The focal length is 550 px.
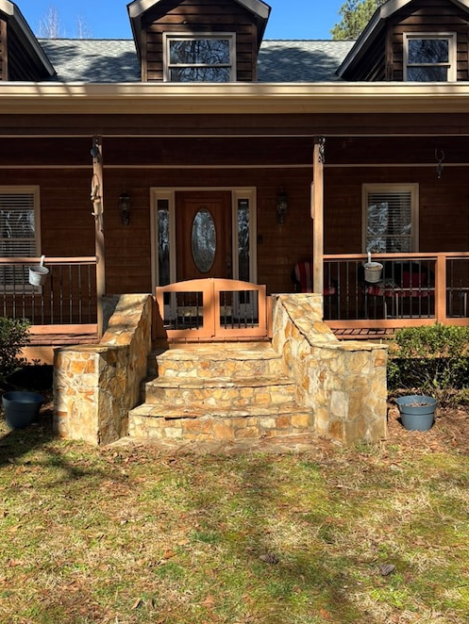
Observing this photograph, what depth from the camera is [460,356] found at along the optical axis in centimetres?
633

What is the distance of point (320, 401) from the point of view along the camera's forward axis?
5.50 metres

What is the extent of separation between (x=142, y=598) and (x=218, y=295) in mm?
4533

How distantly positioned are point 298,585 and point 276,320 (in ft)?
13.7

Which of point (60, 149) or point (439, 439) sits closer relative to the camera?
point (439, 439)

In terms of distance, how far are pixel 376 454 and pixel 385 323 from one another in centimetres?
245

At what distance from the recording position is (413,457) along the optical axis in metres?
5.14

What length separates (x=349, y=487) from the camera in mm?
4459

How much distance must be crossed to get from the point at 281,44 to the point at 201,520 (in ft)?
36.2

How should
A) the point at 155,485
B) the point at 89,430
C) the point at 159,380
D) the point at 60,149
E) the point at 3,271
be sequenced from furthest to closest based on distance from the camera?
1. the point at 3,271
2. the point at 60,149
3. the point at 159,380
4. the point at 89,430
5. the point at 155,485

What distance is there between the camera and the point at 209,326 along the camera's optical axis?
7209 millimetres

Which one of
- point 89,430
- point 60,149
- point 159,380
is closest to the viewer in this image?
point 89,430

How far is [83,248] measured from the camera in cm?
950

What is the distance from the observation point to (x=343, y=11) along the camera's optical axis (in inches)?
1143

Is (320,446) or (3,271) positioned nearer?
(320,446)

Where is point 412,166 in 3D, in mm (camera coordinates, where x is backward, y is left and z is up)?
(-9887, -3143, 2574)

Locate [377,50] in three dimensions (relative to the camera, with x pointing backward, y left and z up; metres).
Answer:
(-9.72, -2.49, 4.56)

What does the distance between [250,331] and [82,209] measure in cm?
406

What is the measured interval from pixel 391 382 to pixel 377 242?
148 inches

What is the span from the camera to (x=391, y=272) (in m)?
9.27

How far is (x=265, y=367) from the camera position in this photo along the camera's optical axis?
21.5 ft

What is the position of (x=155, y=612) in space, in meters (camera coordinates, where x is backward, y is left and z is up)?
(-2.84, 0.41, -1.54)
